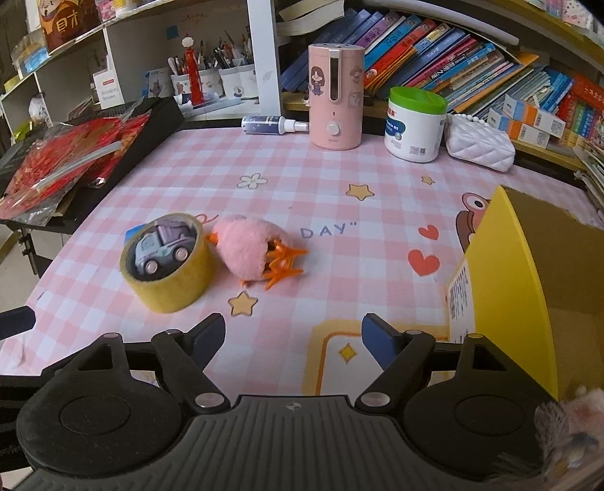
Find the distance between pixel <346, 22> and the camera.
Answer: It's 39 centimetres away.
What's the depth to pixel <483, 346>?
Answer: Estimated at 7 centimetres.
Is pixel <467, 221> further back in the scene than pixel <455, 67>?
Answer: No
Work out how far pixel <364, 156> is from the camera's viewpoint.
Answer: Somewhere near 40 centimetres.
